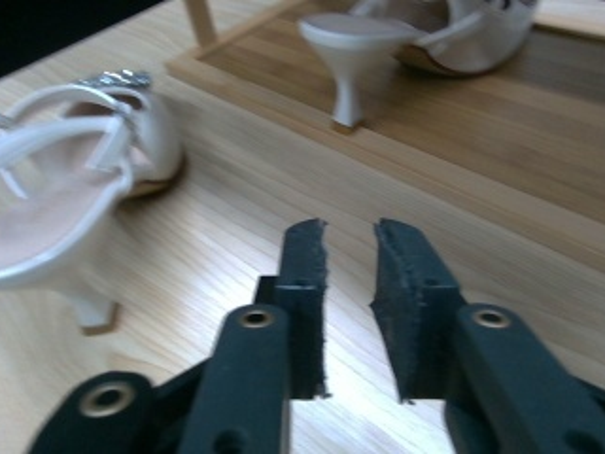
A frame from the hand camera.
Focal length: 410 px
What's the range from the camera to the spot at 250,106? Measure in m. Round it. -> Depth: 0.31 m.
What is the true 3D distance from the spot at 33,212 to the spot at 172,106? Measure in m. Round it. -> Just about 0.18 m.
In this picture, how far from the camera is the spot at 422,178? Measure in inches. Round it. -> 9 in, roughly.
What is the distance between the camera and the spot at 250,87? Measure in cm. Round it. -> 32 cm from the camera.
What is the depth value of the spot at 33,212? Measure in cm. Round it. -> About 17 cm from the camera.
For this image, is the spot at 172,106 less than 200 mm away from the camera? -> no
